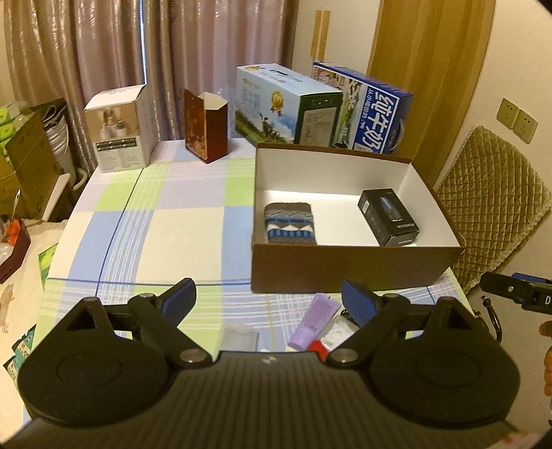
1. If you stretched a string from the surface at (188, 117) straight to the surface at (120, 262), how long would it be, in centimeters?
36.9
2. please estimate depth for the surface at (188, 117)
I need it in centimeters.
56.3
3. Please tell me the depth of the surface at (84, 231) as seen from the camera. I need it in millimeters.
424
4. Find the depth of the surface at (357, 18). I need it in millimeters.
572
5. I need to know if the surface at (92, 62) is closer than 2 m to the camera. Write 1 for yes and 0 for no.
1
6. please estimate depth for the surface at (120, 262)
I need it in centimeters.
39.3
